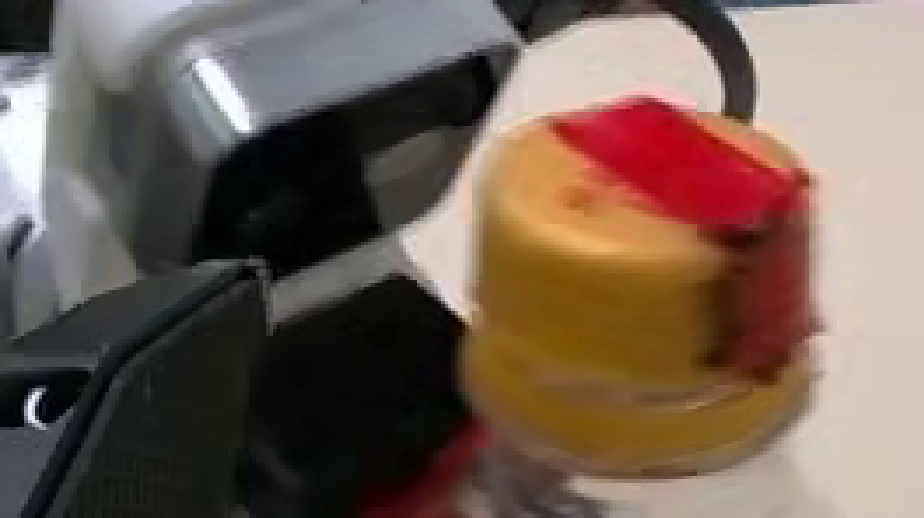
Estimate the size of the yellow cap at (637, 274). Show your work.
True size ≈ 3.3 cm
Edge pixels: (637, 106), (637, 474)
Size in the image = 474 - 106 = 368 px
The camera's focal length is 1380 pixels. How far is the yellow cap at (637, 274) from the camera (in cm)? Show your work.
Depth = focal length × true size / size in the image = 1380 × 3.3 / 368 = 12.4 cm
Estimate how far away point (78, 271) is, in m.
0.17
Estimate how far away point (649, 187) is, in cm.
11.7
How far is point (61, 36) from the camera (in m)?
0.15
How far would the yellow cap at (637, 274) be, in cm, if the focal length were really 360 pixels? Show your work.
Depth = focal length × true size / size in the image = 360 × 3.3 / 368 = 3.2 cm
